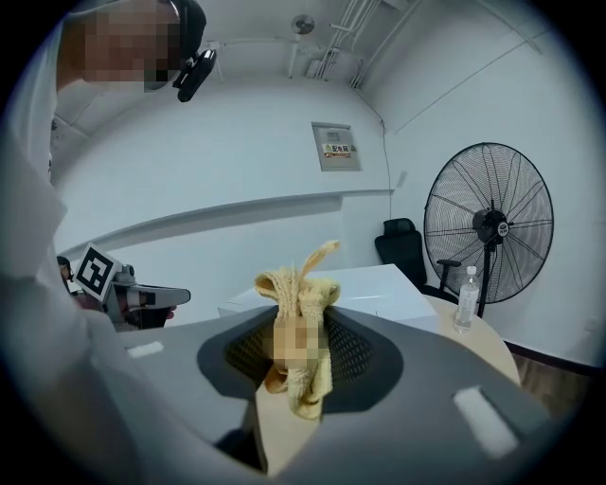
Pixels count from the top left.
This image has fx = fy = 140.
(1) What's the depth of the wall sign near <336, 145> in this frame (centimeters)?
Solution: ~129.4 centimetres
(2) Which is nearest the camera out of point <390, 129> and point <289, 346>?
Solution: point <289, 346>
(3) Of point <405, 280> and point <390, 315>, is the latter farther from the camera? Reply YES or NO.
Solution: NO
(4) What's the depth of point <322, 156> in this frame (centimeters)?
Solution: ~126.0 centimetres
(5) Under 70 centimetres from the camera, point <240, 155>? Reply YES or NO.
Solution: NO
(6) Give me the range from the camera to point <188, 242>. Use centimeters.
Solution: ~111.8 centimetres
